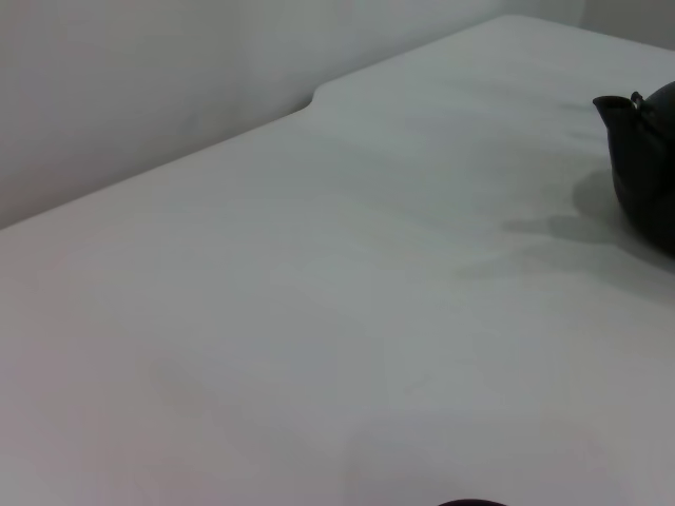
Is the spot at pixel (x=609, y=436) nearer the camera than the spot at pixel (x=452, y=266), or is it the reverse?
the spot at pixel (x=609, y=436)

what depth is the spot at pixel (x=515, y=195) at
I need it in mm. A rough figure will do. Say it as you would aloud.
four hundred twenty-six millimetres

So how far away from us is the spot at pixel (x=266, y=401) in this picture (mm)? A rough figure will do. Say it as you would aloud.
two hundred sixty-five millimetres

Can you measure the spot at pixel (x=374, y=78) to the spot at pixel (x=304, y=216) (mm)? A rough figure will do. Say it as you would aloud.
two hundred fifty-eight millimetres

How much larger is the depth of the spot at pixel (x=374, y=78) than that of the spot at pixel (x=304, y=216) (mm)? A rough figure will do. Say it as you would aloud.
two hundred nine millimetres

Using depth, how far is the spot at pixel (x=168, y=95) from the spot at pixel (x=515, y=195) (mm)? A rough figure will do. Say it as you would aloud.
two hundred forty-seven millimetres

